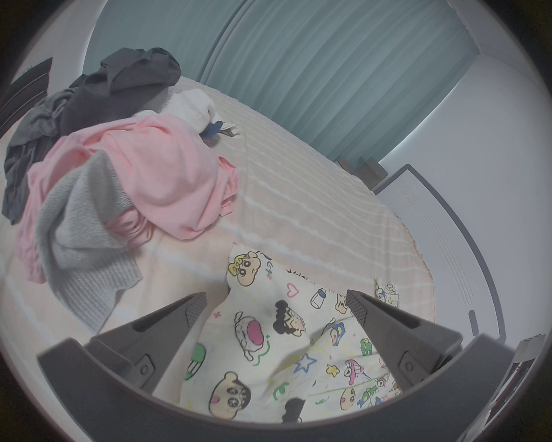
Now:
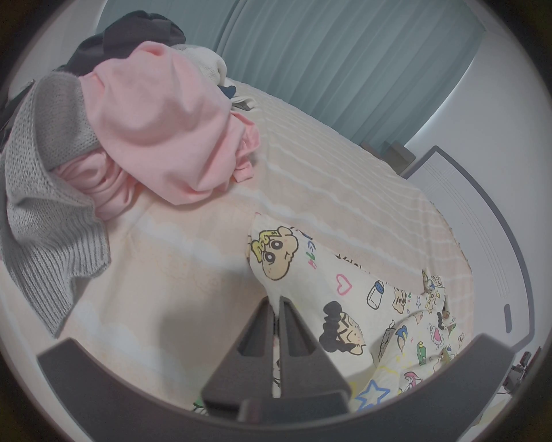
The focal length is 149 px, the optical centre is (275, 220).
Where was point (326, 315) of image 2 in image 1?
[277, 309]
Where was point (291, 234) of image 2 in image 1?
[256, 256]
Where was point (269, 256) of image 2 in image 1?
[242, 271]
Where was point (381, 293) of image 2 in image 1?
[323, 297]
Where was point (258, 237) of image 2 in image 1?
[234, 260]
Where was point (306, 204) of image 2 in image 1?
[271, 232]
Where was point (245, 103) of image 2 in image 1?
[230, 129]
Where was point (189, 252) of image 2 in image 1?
[192, 270]
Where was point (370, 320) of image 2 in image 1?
[313, 316]
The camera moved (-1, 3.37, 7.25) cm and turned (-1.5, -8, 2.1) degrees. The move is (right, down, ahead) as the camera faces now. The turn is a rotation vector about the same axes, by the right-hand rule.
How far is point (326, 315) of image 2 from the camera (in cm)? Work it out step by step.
Match in image 1: (277, 309)
Lens distortion: too large to triangulate
Depth ≈ 9.5 cm
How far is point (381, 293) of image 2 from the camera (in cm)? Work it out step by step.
Match in image 1: (323, 297)
Lens distortion: too large to triangulate
Depth ≈ 14.5 cm
